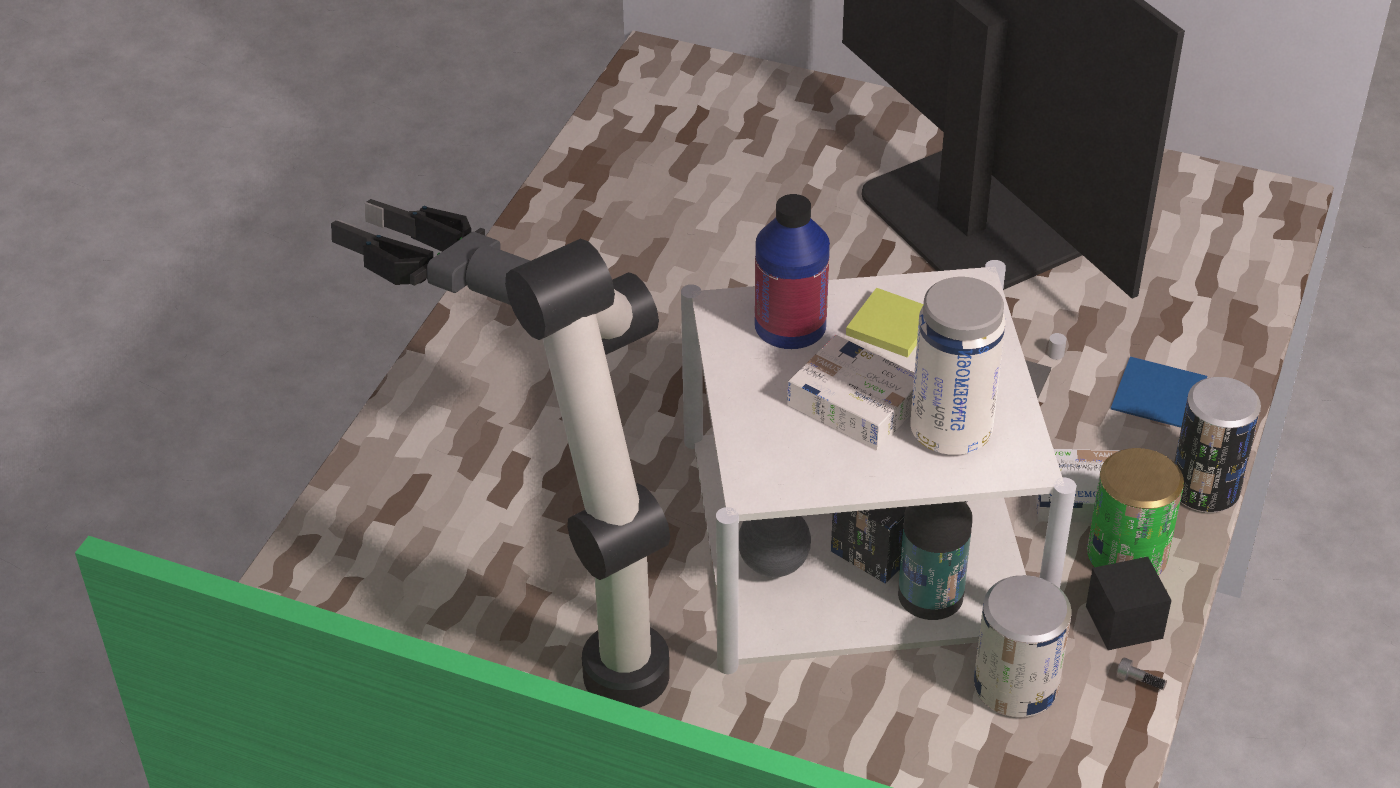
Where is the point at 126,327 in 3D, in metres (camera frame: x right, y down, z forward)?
(-0.868, -0.101, 3.283)

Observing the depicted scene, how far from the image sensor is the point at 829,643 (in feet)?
6.33

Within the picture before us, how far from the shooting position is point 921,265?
7.567ft

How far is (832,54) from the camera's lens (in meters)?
2.53

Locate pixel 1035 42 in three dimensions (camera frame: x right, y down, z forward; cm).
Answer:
(32.8, -34.4, 212.1)

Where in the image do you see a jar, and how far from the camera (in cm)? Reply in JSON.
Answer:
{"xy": [957, 365], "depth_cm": 175.2}

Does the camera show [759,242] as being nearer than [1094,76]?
Yes

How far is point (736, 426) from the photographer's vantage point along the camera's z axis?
1859 millimetres

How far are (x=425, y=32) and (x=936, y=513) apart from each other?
2205mm

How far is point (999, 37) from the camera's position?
2154mm

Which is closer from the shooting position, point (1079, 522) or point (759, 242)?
point (759, 242)

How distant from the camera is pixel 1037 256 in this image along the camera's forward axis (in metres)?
2.30

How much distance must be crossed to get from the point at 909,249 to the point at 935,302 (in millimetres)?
583

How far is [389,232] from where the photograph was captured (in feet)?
11.27

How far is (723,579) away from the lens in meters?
1.83

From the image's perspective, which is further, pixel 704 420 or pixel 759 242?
pixel 704 420

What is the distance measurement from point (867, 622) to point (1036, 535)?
7.81 inches

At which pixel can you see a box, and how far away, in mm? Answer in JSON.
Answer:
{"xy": [853, 391], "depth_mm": 1845}

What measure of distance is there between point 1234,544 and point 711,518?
1039 millimetres
